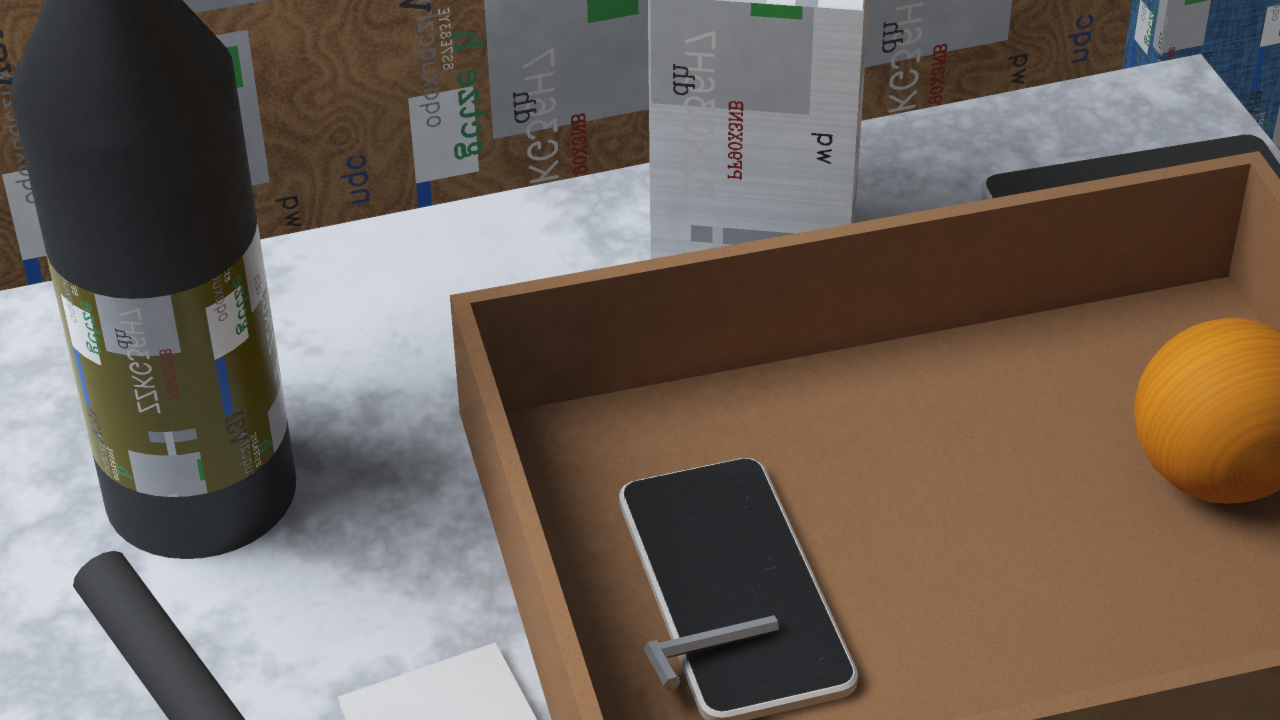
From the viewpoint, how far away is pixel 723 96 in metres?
1.16

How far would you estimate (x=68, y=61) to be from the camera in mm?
927

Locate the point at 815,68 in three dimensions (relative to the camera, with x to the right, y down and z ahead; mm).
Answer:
(82, -137, 1140)

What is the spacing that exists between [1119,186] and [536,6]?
355mm

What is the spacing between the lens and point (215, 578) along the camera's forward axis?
3.548 ft

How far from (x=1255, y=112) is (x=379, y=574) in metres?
1.51

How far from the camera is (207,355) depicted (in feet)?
3.33

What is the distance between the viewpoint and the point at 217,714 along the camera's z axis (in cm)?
85.7

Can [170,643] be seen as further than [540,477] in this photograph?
No

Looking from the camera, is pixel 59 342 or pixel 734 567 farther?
pixel 59 342

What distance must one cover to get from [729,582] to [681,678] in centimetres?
5.2

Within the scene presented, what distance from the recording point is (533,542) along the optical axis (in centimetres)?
99.3

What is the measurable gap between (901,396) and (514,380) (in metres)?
0.18

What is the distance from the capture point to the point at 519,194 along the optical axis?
1.28 metres

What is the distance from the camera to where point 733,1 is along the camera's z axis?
3.677 ft

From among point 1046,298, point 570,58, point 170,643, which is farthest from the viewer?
point 570,58

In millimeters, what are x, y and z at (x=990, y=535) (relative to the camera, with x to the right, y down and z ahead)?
(157, 79, 1091)
